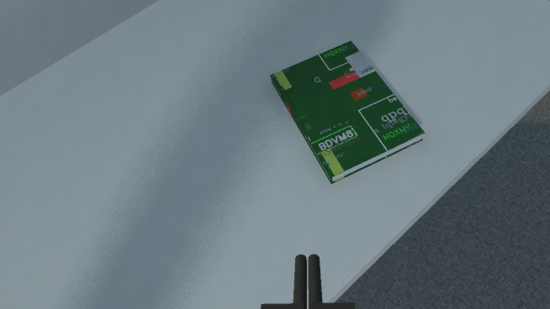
**Shift needed to aim at the book, excluding any forward motion?**
Right 1.8 in and up 0.8 in.

**how to center the jaws on pixel (441,98)? left or right, up or down, how much**
Right 6.5 in and up 1.2 in.

**Left or right: which way must the jaws travel to line up with pixel (203,197)?**
Left.

**how much further does the gripper need to advance to be level with pixel (441,98)**
12.4 in.

**In the left-right direction, how far is pixel (206,191) from the fingers?**
Left 4.5 in.

**What's the forward offset of the book from the fingertips along the tool axis?**
11.7 in.

**How far in the gripper's pointing direction does pixel (206,191) lie beyond the fingertips?**
10.0 in.

**What forward distance along the gripper's axis separates the fingertips from pixel (203,197)?**
9.8 in.

